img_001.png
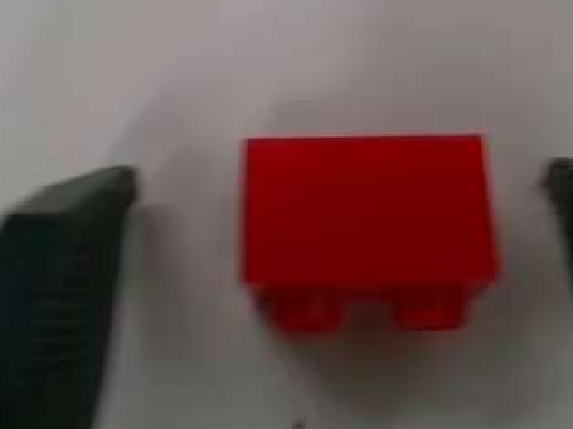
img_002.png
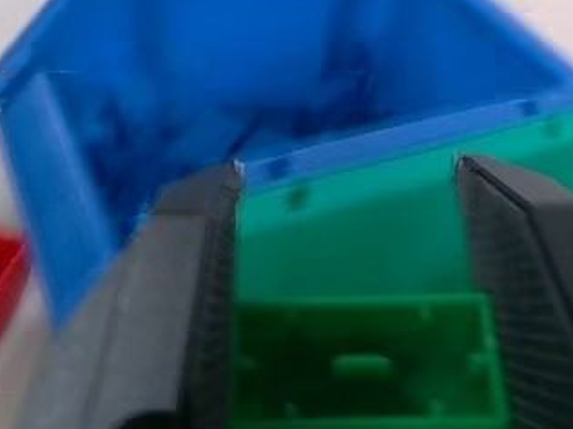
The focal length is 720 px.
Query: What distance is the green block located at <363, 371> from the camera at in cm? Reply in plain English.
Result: 8.7 centimeters.
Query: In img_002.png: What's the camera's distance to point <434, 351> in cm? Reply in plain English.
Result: Maybe 8.6 centimeters.
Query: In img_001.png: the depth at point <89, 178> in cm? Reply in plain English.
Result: Its depth is about 9.5 centimeters.
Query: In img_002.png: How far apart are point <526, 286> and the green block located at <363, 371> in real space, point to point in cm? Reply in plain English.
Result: 2.3 centimeters or so.
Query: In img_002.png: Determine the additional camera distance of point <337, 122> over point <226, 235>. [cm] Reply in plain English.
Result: That's about 21.0 centimeters.
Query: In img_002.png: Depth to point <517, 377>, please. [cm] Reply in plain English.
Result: The depth is 7.8 centimeters.
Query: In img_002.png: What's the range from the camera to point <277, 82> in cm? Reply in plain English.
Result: About 28.4 centimeters.
